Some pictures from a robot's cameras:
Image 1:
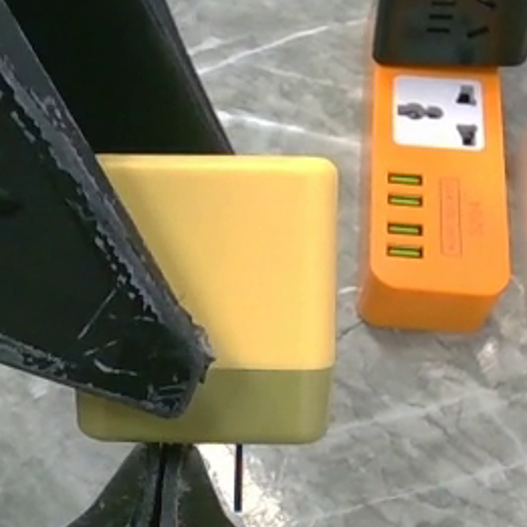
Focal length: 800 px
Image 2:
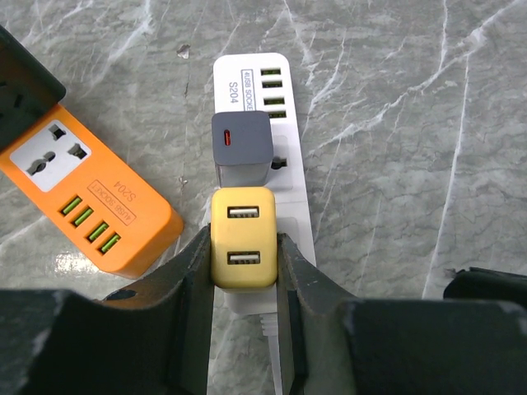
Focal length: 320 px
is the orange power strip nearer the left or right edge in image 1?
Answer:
Right
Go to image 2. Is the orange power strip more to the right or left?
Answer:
Left
